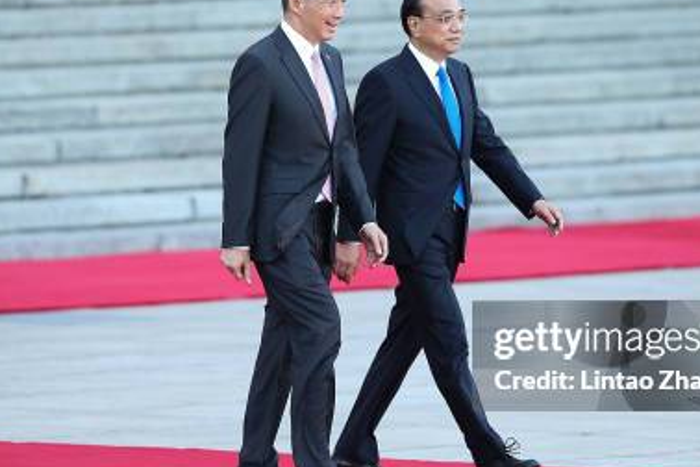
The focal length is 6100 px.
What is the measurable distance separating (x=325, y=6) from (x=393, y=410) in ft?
18.0

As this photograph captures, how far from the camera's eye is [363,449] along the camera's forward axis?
19641 mm

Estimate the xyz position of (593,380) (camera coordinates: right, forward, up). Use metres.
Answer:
(0.98, 24.65, -0.59)

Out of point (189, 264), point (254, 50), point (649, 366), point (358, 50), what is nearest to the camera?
point (254, 50)

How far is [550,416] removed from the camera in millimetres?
23435

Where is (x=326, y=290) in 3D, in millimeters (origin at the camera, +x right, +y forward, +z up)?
(-71, 18844, -174)

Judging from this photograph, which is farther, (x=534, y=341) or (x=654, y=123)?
(x=654, y=123)

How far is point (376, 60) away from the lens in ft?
152

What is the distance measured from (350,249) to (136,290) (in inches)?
631

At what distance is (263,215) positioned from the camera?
18.7 m

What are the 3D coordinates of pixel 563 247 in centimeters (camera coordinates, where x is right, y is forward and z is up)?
(138, 3946, -9)

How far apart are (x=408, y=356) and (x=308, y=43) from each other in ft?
4.80

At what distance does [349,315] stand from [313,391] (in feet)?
42.9

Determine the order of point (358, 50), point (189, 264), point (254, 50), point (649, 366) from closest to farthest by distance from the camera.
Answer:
1. point (254, 50)
2. point (649, 366)
3. point (189, 264)
4. point (358, 50)

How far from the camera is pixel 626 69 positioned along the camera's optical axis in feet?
159

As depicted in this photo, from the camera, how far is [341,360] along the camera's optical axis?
2775cm

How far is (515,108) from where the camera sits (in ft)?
153

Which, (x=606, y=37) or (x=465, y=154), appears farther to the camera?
(x=606, y=37)

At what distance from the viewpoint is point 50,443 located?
860 inches

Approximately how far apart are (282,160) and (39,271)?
1895 cm

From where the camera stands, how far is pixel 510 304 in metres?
31.7

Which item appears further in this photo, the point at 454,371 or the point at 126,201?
the point at 126,201

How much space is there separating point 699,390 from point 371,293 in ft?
31.8
